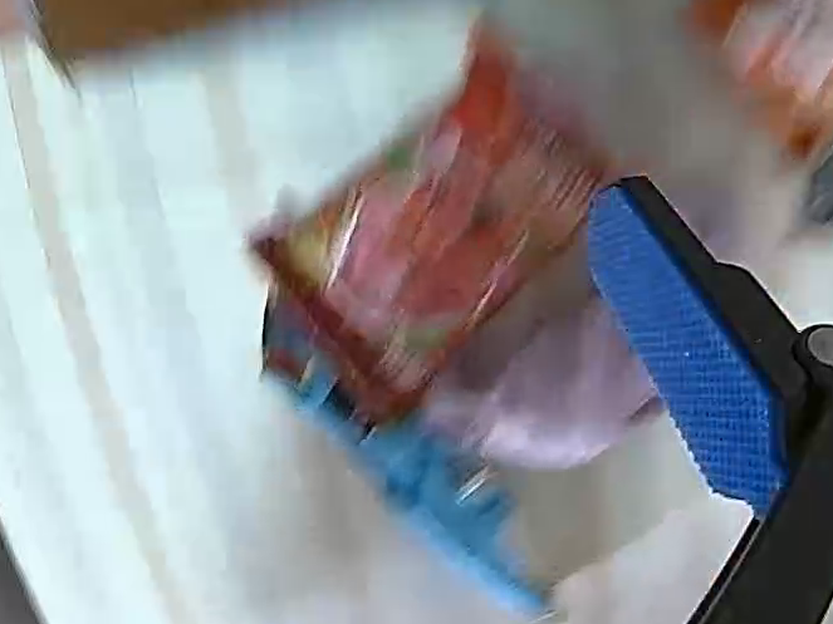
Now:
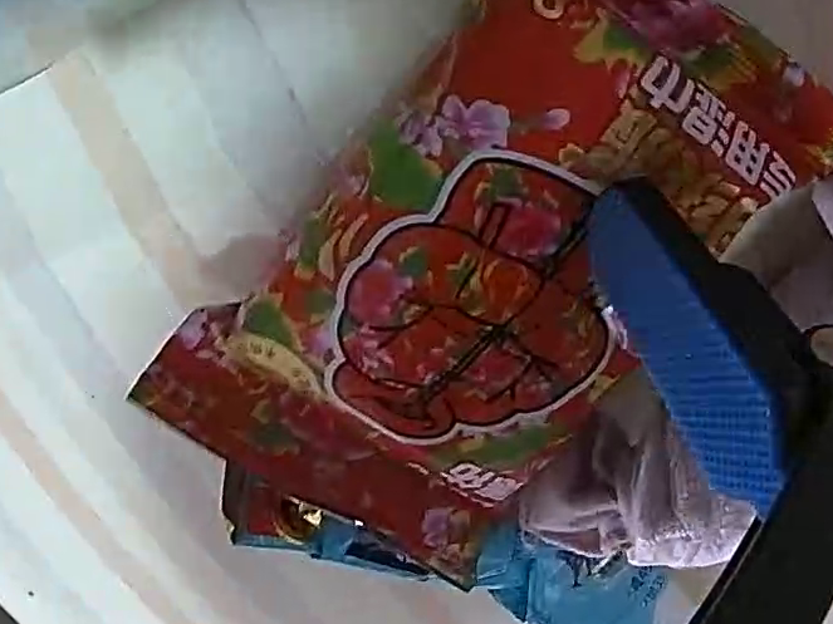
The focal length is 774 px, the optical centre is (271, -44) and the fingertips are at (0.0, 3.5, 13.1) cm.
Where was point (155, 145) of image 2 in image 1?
[256, 127]
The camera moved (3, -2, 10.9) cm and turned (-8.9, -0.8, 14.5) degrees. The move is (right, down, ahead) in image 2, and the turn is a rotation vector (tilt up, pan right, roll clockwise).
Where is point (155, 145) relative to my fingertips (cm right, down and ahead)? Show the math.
Match in image 1: (256, 127)
Lens distortion: small
Corrected for the turn = (256, 127) rotated by (8.9, 0.8, -14.5) degrees = (294, 2)
Shift in y = 2 - 145 = -143 px
Pixels from centre = 2 - (-44) = 46 px
Depth = (focal length * move down - pixels from centre * move ahead) / shift = (774 * (-2) - 46 * 10.9) / (-143) = (-1548 - 501.4) / (-143) = -2049.4 / (-143) = 14.3 cm
Right of the camera = (x - centre x) * depth / focal length = (155 - 271) * 14.3 / 774 = -2.1 cm
Down from the camera = (y - centre y) * depth / focal length = (145 - (-44)) * 14.3 / 774 = 3.5 cm
Offset = (right, down, depth) - fingertips = (-2.1, 3.5, 14.3) - (0.0, 3.5, 13.1) = (-2.1, 0.0, 1.2) cm
Would the fingertips close on that exact spot? maybe
